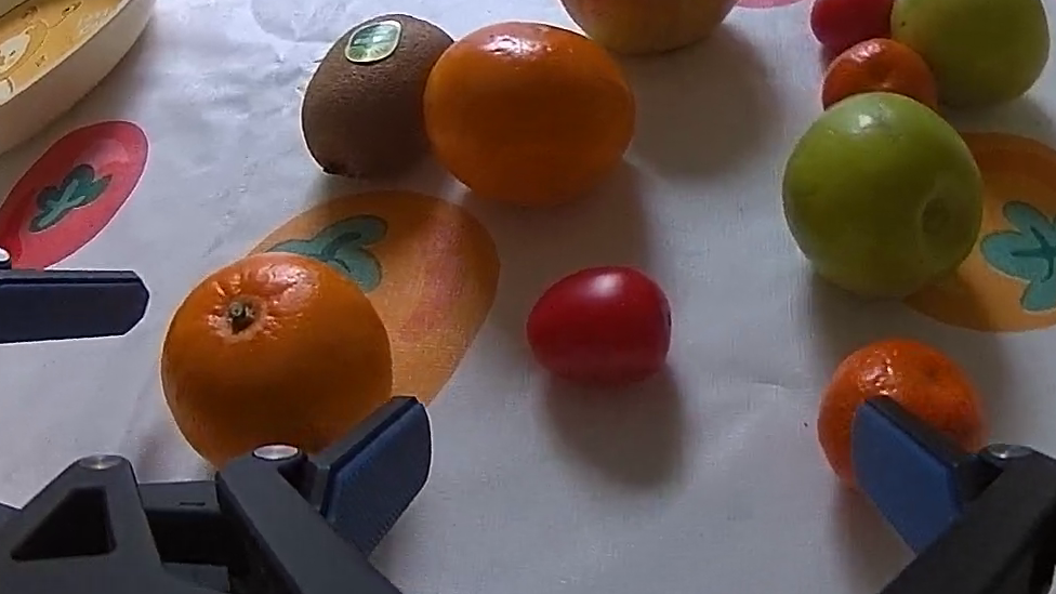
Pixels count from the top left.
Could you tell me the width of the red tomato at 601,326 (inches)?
1.4 in
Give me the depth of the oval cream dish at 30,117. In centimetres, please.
26.8 cm
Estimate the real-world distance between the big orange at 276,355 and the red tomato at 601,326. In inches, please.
3.0 in
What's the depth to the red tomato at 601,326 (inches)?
7.4 in
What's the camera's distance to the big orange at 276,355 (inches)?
6.5 in
